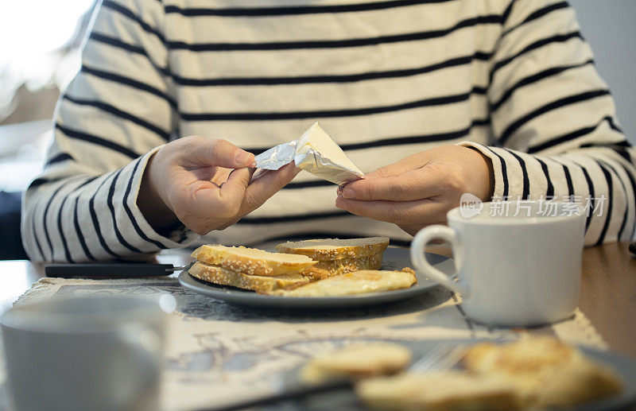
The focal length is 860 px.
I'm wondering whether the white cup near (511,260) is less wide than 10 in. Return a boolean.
True
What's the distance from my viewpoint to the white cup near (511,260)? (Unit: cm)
It's 58.9 cm away.
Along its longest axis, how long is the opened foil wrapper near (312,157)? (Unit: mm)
I make the opened foil wrapper near (312,157) about 94 mm.
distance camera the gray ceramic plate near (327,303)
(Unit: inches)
The gray ceramic plate near (327,303) sits about 24.0 in away.
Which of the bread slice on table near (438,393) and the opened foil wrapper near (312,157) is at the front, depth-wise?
It's the bread slice on table.
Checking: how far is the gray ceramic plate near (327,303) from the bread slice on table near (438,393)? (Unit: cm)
Close to 17.9 cm.
